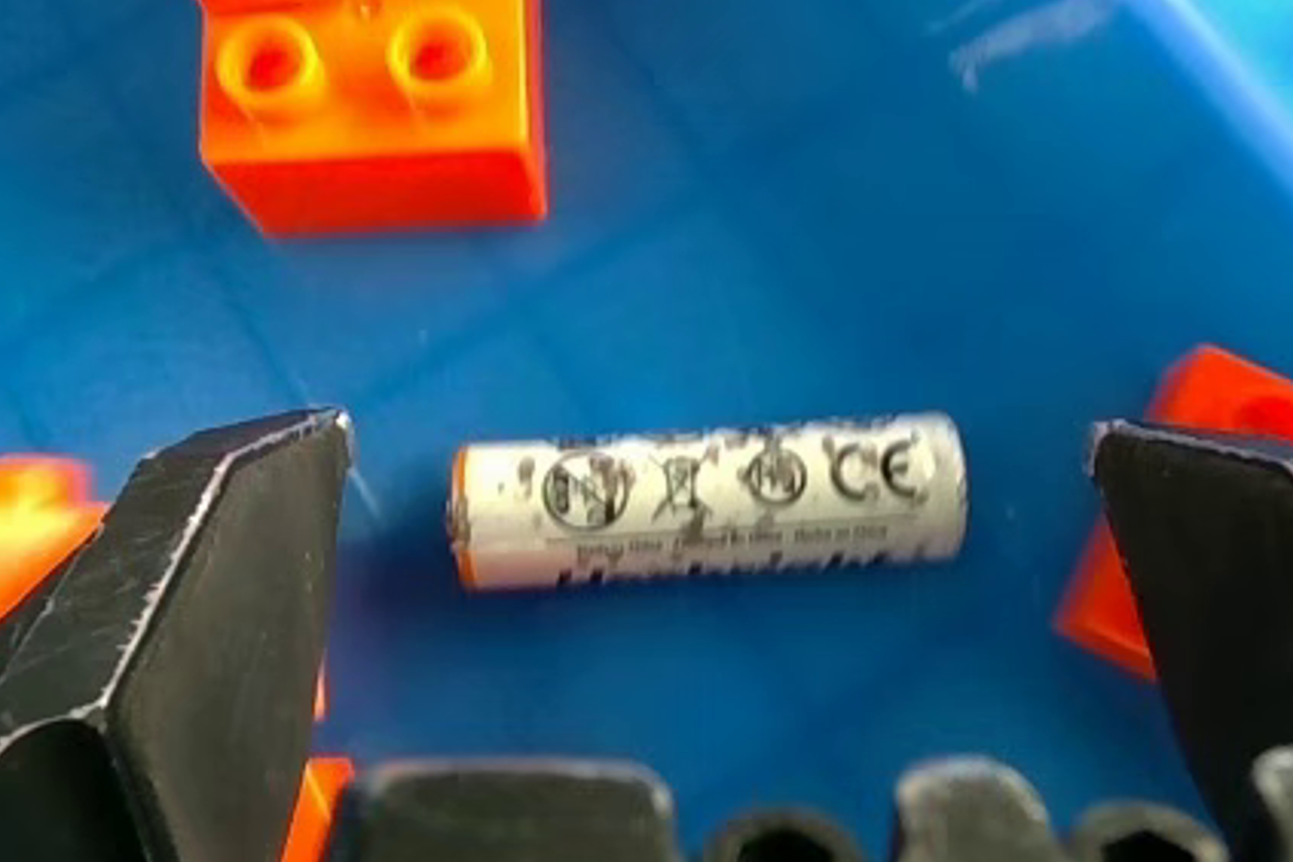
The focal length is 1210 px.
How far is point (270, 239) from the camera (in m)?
0.124
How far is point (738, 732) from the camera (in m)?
0.110
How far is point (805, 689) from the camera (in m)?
0.111
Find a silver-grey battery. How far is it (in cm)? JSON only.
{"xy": [713, 508], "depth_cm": 10.5}
